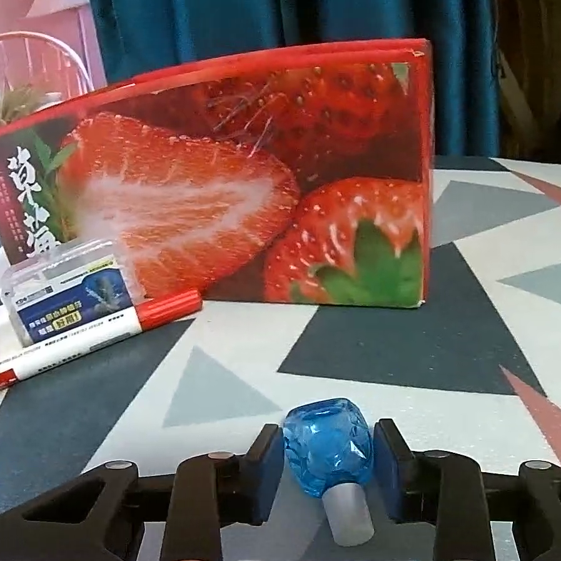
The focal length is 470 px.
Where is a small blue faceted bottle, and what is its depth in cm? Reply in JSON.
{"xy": [329, 445], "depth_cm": 13.5}
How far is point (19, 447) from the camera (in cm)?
18.6
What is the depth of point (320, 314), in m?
0.25
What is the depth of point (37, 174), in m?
0.24
